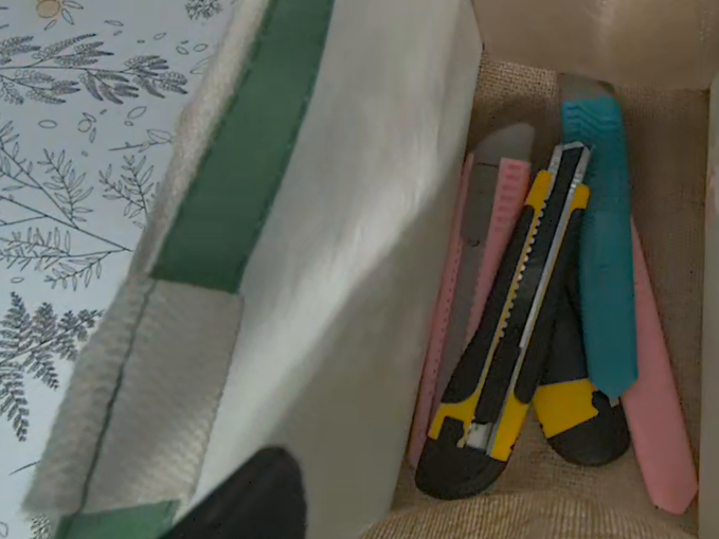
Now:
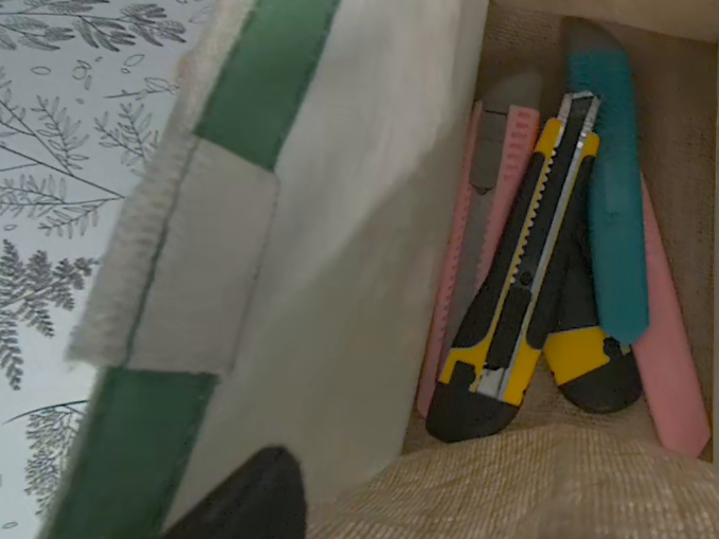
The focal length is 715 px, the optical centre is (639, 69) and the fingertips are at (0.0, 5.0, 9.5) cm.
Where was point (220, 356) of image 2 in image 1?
[181, 481]
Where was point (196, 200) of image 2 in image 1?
[153, 339]
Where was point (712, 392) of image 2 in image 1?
[699, 445]
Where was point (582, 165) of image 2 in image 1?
[572, 217]
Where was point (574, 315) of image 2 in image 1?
[563, 367]
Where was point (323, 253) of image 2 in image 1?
[294, 350]
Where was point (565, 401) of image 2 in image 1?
[554, 453]
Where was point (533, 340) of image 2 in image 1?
[521, 394]
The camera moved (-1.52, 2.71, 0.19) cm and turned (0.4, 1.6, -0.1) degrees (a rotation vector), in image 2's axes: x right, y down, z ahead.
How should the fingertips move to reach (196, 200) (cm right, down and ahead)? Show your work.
Same point in image 1: (153, 339)
Lens distortion: small
Corrected for the turn = (153, 339) rotated by (-0.4, -1.6, 0.1) degrees = (121, 349)
Disparity in y = 349 - 200 = 149 px
Pixels from centre = 349 - 69 = 280 px
Depth = (focal length · move down - pixels from centre · move ahead) / disparity = (715 · 2.71 - 280 · 0.19) / 149 = (1937.65 - 53.2) / 149 = 1884.45 / 149 = 12.6 cm
Right of the camera = (x - centre x) · depth / focal length = (196 - 639) · 12.6 / 715 = -7.8 cm
Down from the camera = (y - centre y) · depth / focal length = (200 - 69) · 12.6 / 715 = 2.3 cm
Offset = (right, down, depth) - fingertips = (-7.8, 2.3, 12.6) - (0.0, 5.0, 9.5) = (-7.8, -2.7, 3.1) cm
Between the fingers? no
